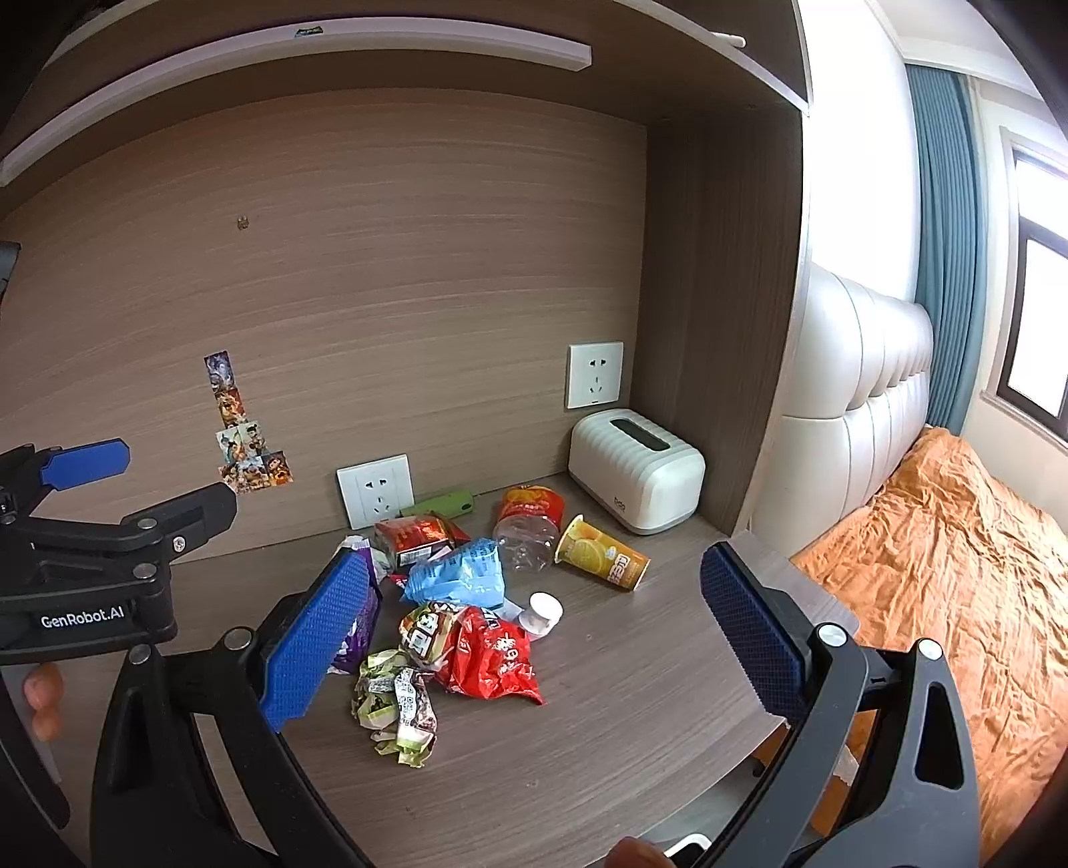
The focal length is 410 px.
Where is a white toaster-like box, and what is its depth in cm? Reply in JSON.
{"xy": [635, 471], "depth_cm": 43.2}
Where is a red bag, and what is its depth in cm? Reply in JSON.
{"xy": [491, 652], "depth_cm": 26.2}
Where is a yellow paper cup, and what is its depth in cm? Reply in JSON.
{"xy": [601, 555], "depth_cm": 38.0}
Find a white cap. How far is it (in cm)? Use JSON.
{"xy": [545, 611], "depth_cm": 31.3}
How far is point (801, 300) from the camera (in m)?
0.320
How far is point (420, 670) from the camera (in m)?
0.254
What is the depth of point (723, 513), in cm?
44.9
